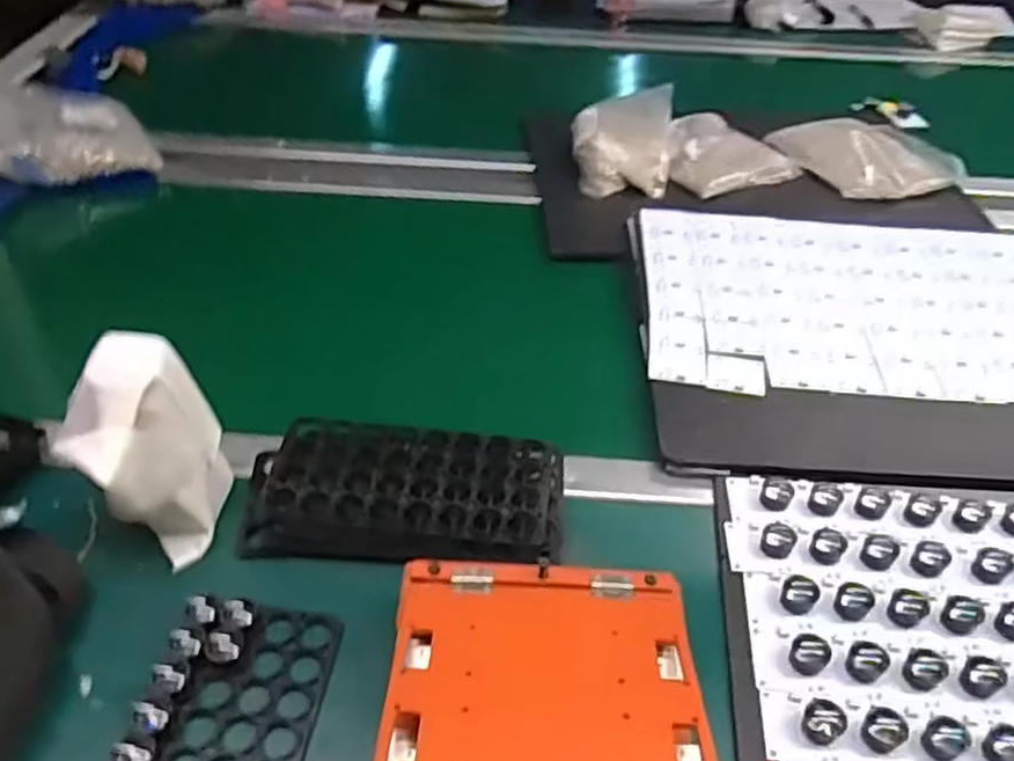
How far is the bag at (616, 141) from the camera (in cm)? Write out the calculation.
Endpoints: (655, 86), (655, 198)
Real size ≈ 13.2 cm
Apparent size = 198 - 86 = 112 px
Focal length ≈ 780 px
Distance = focal length × real size / apparent size = 780 × 13.2 / 112 = 91.9 cm
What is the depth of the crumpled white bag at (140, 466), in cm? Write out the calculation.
Endpoints: (80, 375), (223, 507)
Real size ≈ 12.8 cm
Apparent size = √((223 - 80)² + (507 - 375)²) = 195 px
Distance = focal length × real size / apparent size = 780 × 12.8 / 195 = 51.2 cm
